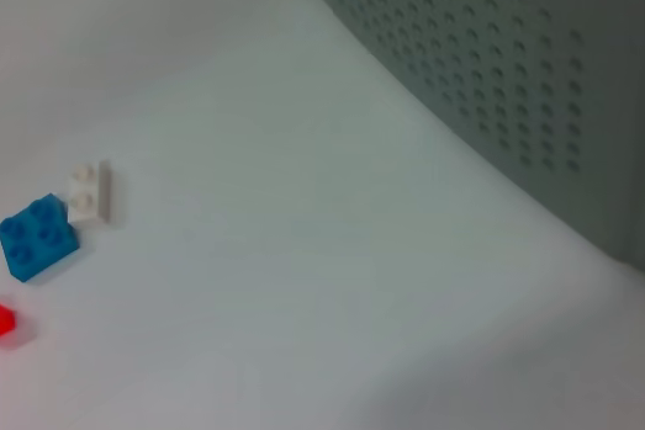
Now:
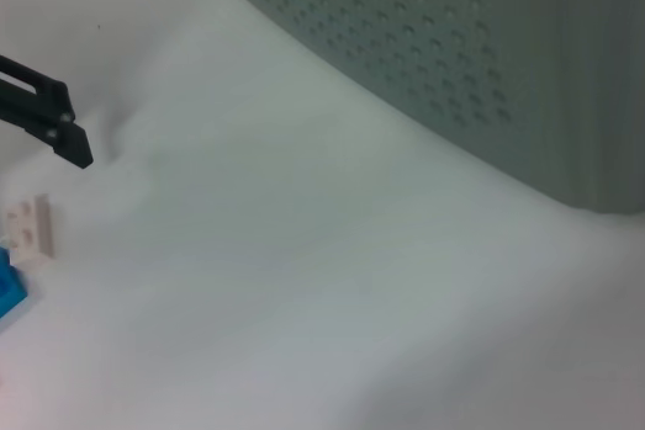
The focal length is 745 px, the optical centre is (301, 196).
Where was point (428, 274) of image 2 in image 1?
[460, 287]
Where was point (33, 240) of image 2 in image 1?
[93, 204]
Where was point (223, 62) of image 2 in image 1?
[289, 55]
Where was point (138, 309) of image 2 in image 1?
[179, 280]
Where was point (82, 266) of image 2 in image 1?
[130, 231]
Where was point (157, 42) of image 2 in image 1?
[228, 27]
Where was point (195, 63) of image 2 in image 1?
[262, 53]
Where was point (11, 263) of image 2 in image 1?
[69, 219]
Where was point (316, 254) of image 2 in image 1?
[354, 253]
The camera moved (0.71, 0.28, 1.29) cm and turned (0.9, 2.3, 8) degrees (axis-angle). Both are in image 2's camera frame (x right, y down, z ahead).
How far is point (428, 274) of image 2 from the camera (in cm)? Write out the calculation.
In image 1: (460, 287)
Lens distortion: small
With the camera's turn undone = (460, 287) rotated by (-0.9, -2.3, -8) degrees = (441, 277)
Parallax in x = 441 - 428 = 13 px
Pixels from centre = 441 - 301 = 140 px
Depth = (focal length * move right - pixels from centre * move ahead) / parallax = (745 * 0.71 - 140 * 1.29) / 13 = (528.95 - 180.6) / 13 = 348.35 / 13 = 26.8 cm
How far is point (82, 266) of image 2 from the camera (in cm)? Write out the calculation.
In image 1: (130, 231)
Lens distortion: small
With the camera's turn undone = (130, 231) rotated by (-0.9, -2.3, -8) degrees = (106, 269)
Parallax in x = 106 - 82 = 24 px
Pixels from centre = 106 - 301 = -195 px
Depth = (focal length * move right - pixels from centre * move ahead) / parallax = (745 * 0.71 - (-195) * 1.29) / 24 = (528.95 - (-251.55)) / 24 = 780.5 / 24 = 32.5 cm
